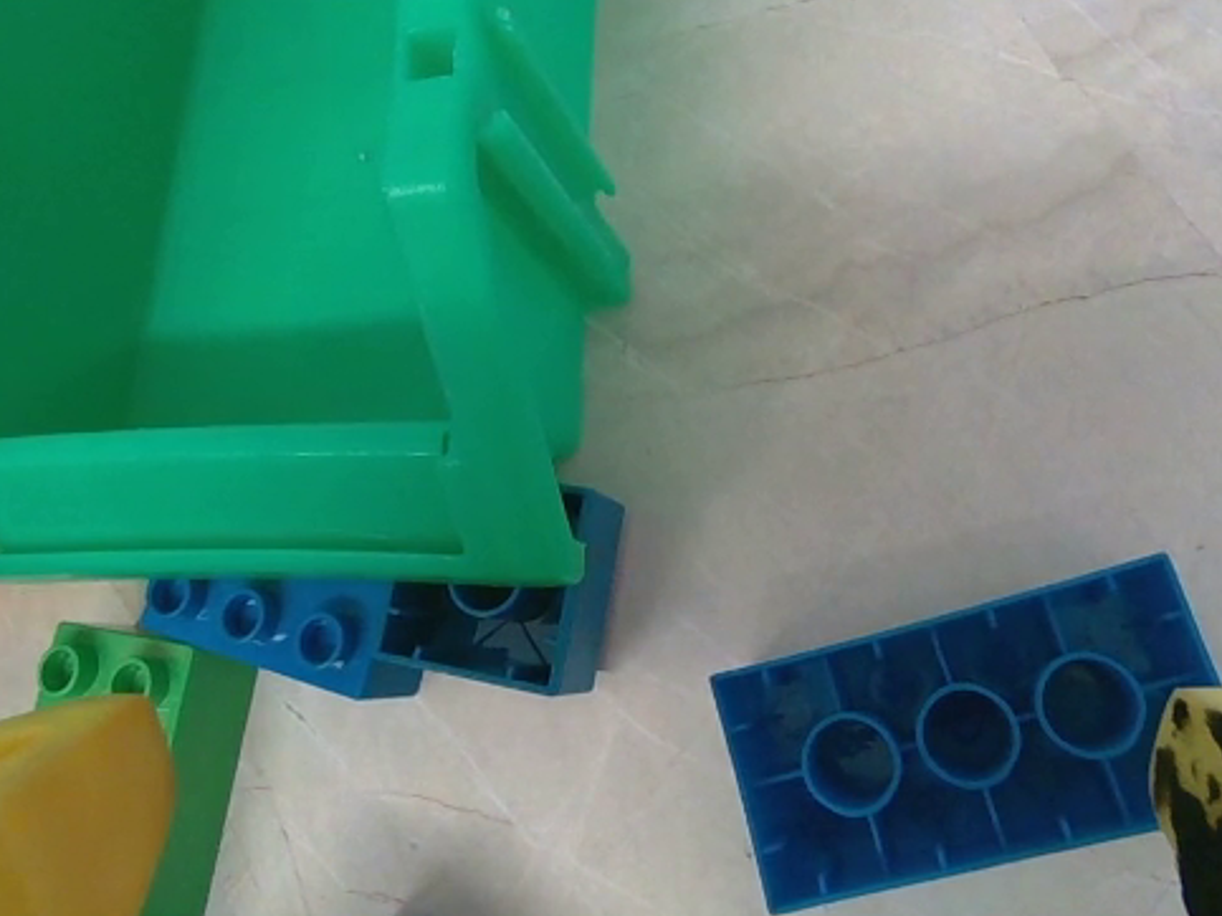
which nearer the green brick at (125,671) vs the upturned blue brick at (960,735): the upturned blue brick
